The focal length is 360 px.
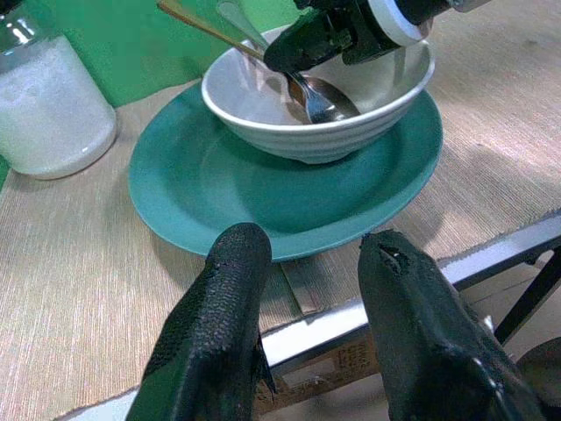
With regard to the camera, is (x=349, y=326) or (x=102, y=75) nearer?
(x=349, y=326)

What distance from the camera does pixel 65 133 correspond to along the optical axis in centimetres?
31.4

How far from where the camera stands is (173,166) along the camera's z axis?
0.920ft

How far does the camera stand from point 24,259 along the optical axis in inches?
10.84

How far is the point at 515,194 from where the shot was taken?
22.9 cm

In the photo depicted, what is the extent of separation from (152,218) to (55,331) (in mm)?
96

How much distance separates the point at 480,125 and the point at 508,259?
0.113 meters

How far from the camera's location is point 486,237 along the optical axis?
0.215 m

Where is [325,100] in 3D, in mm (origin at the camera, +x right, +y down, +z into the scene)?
(32, -86, 271)

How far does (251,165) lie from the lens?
0.929 ft

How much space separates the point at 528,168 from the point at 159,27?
1.157ft

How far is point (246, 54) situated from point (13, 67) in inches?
7.02

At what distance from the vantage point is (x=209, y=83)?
24.9 cm

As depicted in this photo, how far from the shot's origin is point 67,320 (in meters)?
0.235

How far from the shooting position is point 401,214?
0.234m

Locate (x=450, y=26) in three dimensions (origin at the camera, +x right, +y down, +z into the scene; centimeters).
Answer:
(17.5, -19.7, 37.2)

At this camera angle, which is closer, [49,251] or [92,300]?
[92,300]

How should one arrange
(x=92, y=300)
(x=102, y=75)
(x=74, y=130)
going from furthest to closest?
(x=102, y=75) > (x=74, y=130) > (x=92, y=300)

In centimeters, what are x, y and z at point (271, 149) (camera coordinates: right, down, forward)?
(-0.8, -4.2, 23.2)

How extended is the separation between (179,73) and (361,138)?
27.3cm

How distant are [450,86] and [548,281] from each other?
0.359 metres

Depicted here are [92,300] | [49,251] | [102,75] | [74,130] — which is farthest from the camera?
[102,75]

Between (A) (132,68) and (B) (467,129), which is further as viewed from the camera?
(A) (132,68)
